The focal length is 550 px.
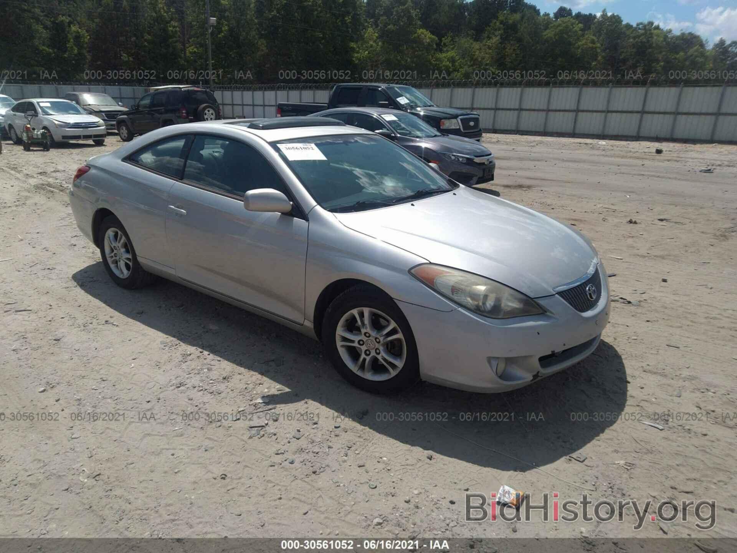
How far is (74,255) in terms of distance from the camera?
6.55 meters

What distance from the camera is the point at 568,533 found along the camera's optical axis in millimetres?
2592

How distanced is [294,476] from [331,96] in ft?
44.6

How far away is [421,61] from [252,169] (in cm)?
5913

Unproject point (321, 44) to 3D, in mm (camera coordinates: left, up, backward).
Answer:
(4602, 22709, -54312)

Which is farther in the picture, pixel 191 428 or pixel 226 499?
pixel 191 428

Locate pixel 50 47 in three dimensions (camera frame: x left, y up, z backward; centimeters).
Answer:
(2608, 1877, -4556)

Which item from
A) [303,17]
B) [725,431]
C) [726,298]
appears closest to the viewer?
[725,431]

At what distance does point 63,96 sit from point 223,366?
104 ft

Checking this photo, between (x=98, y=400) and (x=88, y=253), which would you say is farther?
(x=88, y=253)

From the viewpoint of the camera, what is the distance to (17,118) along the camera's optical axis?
18.8 meters

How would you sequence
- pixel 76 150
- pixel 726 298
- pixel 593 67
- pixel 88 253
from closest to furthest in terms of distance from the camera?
1. pixel 726 298
2. pixel 88 253
3. pixel 76 150
4. pixel 593 67

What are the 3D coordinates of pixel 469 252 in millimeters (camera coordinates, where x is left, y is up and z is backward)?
(-623, 150, -3420)

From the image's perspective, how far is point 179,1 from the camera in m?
75.1

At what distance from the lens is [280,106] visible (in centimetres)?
1575

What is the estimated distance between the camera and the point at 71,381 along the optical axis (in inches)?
153

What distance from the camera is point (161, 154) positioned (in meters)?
4.98

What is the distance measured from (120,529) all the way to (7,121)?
2127cm

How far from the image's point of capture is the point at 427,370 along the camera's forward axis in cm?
333

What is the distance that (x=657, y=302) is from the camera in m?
5.22

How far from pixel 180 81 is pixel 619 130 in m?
40.8

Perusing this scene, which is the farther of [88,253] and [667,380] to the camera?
[88,253]

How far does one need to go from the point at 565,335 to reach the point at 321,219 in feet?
5.66
